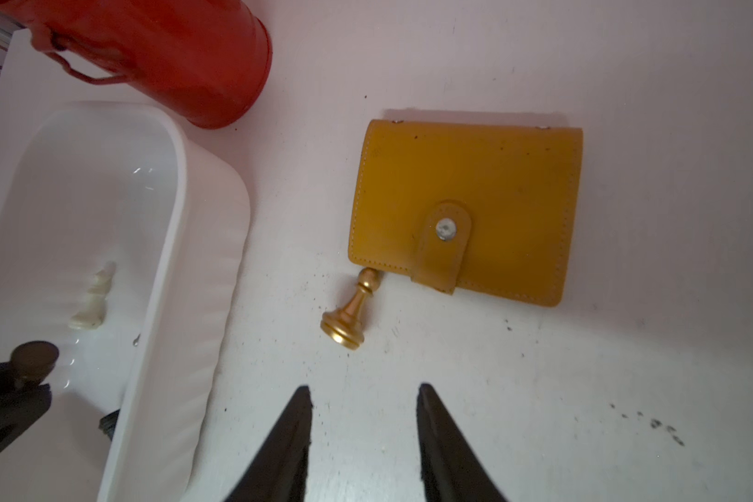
1. What's the lateral misalignment of the gold pawn relative to the jaws in mm? Tell me briefly.
Close to 9 mm left.
2. Do you need to move left to be aligned with the yellow wallet? Reply YES or NO.
NO.
3. Project the fingertip-to-gold pawn vector onto the approach axis: how long is it in mm? Tell me briefly.
65 mm ahead.
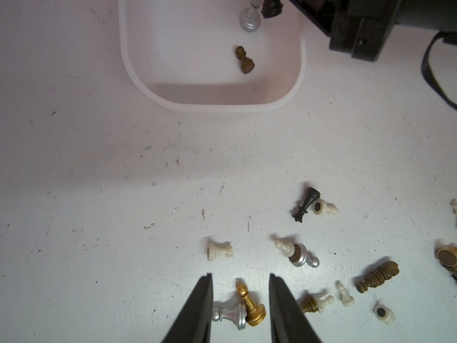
4. What's the lateral misalignment of the gold pawn located at (251, 303) relative to the jaws in mm? Tell me briefly.
Close to 13 mm right.
5. Do you need to move left to be aligned with the silver pawn located at (229, 313)? Reply YES or NO.
YES.
6. Project the fingertip-to-gold pawn located at (251, 303) vector onto the approach axis: how long is it in mm? Tell me briefly.
77 mm ahead.
